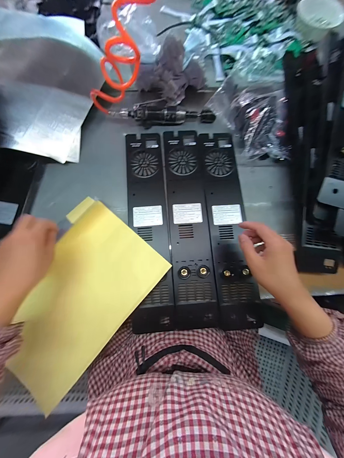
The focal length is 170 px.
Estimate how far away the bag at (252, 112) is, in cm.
46.0
